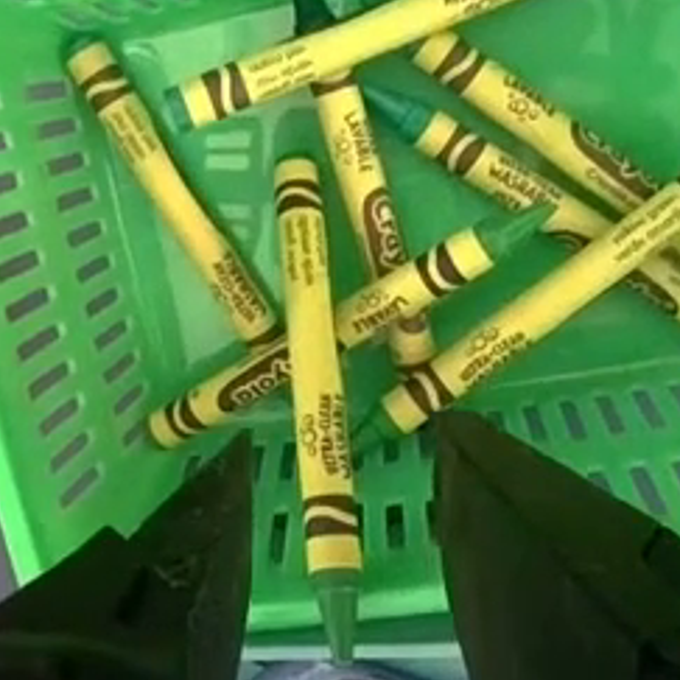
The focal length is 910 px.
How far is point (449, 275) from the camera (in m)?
0.16
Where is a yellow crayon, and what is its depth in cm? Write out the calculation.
Pixel: (102, 79)
Edges: (76, 40), (267, 343)
Apparent span = sqrt((267 - 76)**2 + (343 - 40)**2) = 358 px
True span ~ 7.0 cm
Distance = focal length * true span / apparent span = 910 * 7.0 / 358 = 17.8 cm
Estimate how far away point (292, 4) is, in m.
0.17
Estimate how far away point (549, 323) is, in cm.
16.2
